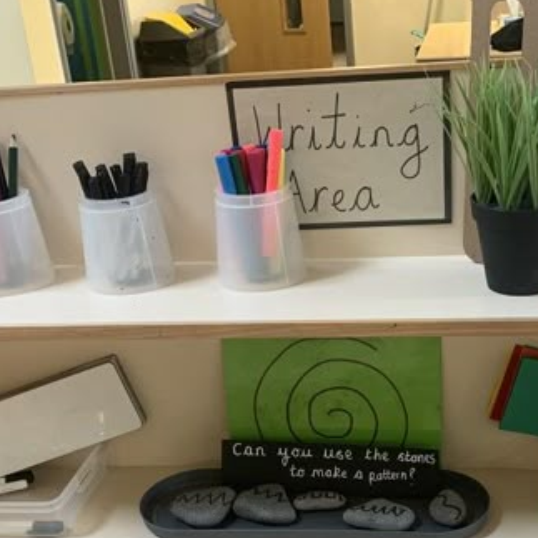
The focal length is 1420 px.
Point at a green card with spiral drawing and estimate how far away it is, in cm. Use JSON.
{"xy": [335, 390], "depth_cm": 187.3}
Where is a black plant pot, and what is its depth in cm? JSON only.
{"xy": [522, 245], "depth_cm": 154.0}
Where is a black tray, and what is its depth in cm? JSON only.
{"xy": [312, 520], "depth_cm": 181.6}
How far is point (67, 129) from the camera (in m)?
1.706
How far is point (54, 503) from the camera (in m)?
1.826
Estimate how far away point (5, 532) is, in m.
1.855
